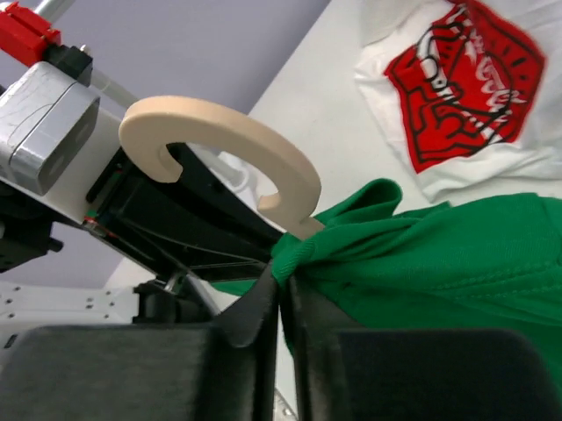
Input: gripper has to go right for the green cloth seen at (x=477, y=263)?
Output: yes
